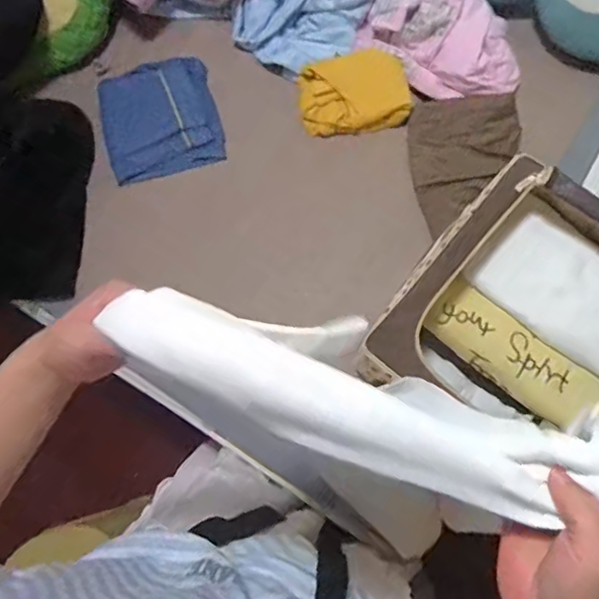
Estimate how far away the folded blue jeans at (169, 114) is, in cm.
118.8
